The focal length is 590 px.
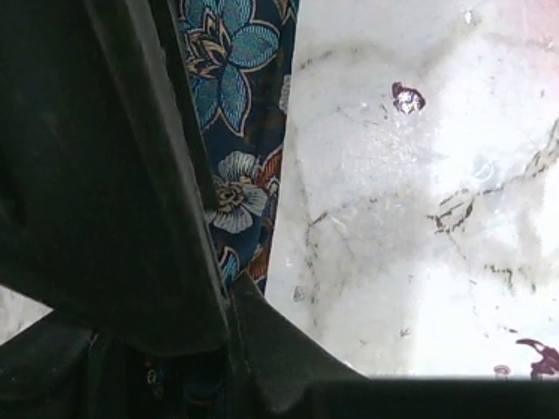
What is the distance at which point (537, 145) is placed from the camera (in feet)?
0.549

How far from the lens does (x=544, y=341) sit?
164 millimetres

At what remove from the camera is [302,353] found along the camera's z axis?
3.31 inches

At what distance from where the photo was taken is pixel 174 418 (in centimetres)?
13.0

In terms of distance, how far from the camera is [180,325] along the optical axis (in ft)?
0.290

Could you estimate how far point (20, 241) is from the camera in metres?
0.076

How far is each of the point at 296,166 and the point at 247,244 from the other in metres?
0.028

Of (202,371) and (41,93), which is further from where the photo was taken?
(202,371)

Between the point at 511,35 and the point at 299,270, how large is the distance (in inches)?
3.45

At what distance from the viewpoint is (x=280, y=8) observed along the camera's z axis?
0.151m

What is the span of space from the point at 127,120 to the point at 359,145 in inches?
4.06

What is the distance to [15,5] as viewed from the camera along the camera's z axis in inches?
2.30

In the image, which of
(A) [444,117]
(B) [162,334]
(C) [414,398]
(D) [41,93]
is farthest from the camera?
(A) [444,117]

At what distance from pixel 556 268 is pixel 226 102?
3.88 inches

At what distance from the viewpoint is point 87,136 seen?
68 millimetres

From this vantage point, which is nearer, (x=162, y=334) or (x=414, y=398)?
(x=414, y=398)

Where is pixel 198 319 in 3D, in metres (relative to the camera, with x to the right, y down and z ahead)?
(-0.013, 0.017, 0.088)

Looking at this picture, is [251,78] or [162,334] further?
[251,78]

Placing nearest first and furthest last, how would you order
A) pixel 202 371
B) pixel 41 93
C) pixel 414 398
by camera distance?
1. pixel 414 398
2. pixel 41 93
3. pixel 202 371

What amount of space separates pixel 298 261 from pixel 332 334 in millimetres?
21

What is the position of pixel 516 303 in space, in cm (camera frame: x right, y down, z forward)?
(6.2, 2.5, 16.4)

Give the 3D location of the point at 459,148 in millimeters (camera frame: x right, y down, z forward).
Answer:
(48, -16, 165)
